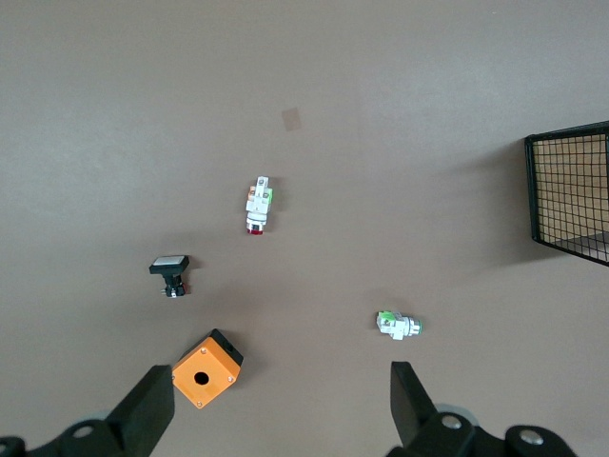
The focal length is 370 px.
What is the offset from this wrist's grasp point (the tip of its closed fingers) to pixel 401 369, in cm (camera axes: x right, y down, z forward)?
(4.6, -1.0, -2.4)

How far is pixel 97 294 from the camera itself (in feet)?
1.90

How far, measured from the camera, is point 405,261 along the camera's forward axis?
562 millimetres

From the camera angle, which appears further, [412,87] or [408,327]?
[408,327]

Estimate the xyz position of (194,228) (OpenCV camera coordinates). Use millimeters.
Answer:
(-170, -6, 556)

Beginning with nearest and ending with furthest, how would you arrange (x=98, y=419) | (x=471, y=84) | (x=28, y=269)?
(x=98, y=419)
(x=471, y=84)
(x=28, y=269)

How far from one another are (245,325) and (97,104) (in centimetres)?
39.2

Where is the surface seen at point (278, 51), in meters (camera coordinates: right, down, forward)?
(-0.040, -0.250, 0.508)

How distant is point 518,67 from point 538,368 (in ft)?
1.53

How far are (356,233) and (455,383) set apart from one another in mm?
300

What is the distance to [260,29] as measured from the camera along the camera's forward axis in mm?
502

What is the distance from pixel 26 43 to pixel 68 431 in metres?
0.61

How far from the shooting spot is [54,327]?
23.18 inches

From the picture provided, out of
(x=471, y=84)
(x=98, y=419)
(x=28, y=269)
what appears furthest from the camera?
(x=28, y=269)

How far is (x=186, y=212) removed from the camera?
0.55m

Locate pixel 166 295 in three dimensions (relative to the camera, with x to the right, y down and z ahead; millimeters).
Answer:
(-213, 95, 558)

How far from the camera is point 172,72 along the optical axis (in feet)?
1.69

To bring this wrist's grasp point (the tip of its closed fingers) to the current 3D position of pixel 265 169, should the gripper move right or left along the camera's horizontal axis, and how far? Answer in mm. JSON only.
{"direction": "left", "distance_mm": 52}

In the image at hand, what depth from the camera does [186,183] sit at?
1.782ft

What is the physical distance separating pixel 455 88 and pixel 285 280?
37.1 centimetres

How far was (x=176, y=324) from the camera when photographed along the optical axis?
58.5 cm

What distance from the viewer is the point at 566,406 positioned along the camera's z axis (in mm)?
604

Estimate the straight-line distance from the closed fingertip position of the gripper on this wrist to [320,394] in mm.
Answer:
488

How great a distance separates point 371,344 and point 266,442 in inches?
9.87

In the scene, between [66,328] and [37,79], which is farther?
[66,328]

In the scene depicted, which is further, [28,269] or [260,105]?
[28,269]

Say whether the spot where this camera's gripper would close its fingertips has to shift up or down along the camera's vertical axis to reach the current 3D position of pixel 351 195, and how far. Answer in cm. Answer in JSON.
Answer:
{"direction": "up", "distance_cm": 11.7}
